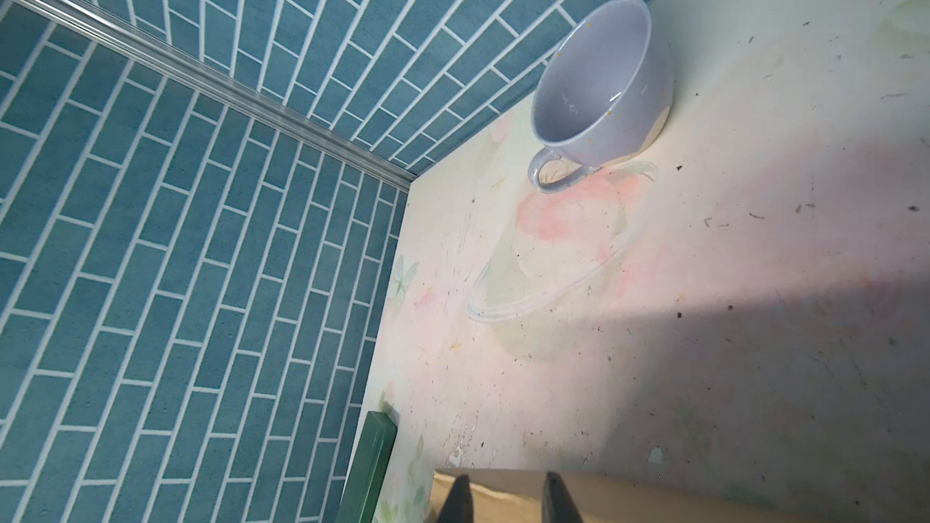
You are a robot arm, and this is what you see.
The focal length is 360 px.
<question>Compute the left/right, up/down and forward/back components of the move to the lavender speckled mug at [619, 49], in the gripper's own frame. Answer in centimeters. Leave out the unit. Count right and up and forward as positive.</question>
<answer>[+10.9, +11.8, +31.5]</answer>
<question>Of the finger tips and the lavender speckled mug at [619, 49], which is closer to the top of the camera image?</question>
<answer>The lavender speckled mug at [619, 49]</answer>
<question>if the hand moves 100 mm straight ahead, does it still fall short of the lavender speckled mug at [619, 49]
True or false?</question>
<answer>True</answer>
